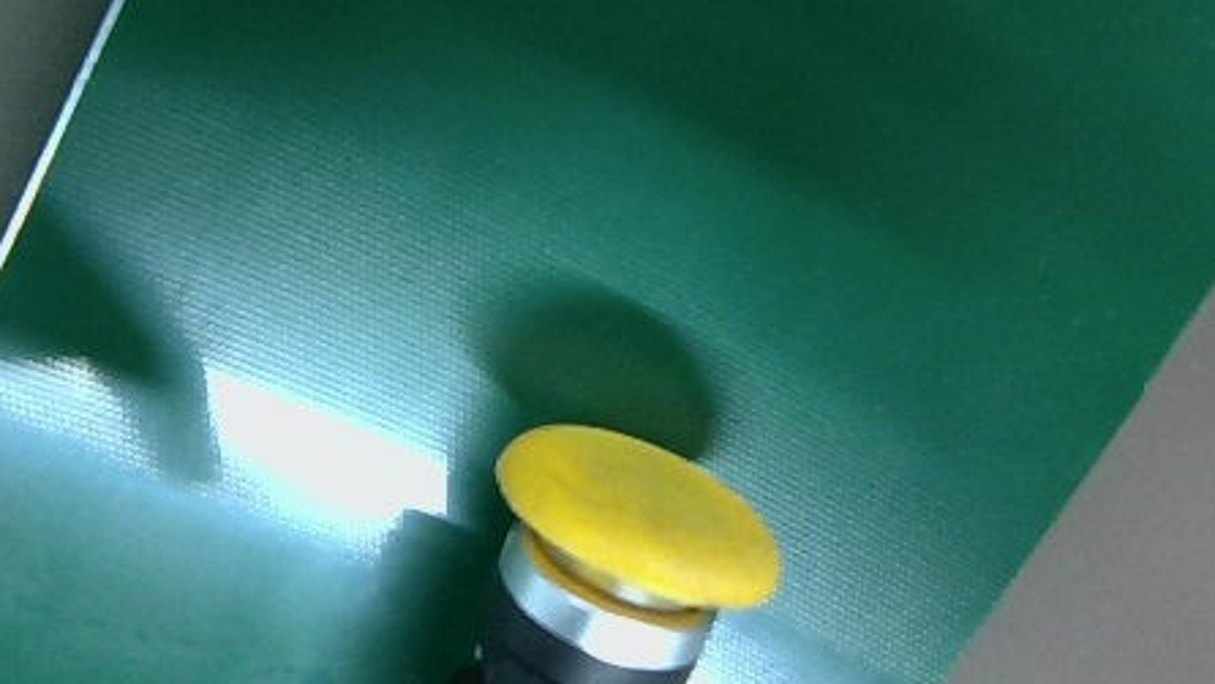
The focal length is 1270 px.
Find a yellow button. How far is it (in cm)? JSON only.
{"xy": [630, 510], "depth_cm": 15.6}
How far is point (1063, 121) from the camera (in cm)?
17.0
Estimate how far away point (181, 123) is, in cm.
15.6
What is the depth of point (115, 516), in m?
0.17
